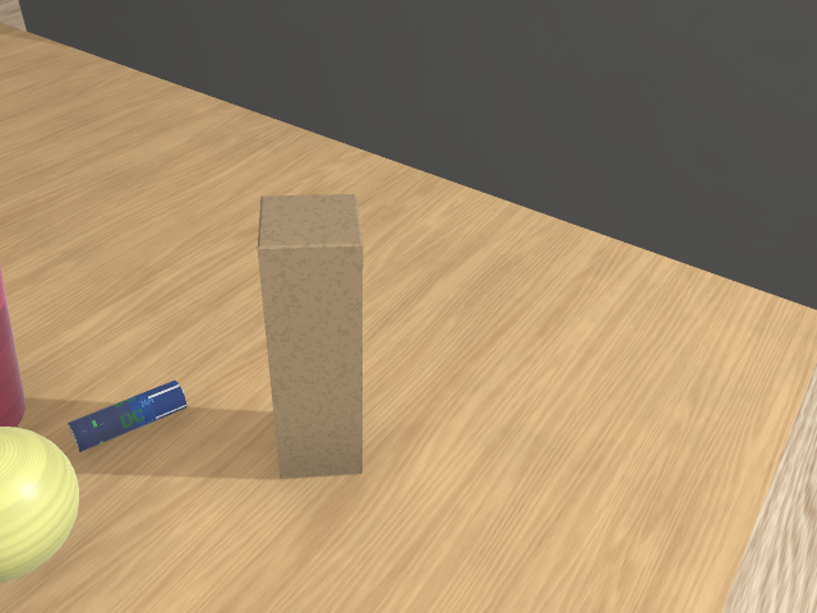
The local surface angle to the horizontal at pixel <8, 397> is 83°.
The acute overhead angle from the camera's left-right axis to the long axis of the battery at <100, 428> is 36°.
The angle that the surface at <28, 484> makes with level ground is 48°.
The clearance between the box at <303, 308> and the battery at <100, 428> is 4.4 cm.
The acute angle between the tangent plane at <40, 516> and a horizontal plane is 70°.
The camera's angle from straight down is 52°.
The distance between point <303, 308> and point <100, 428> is 12.7 cm.
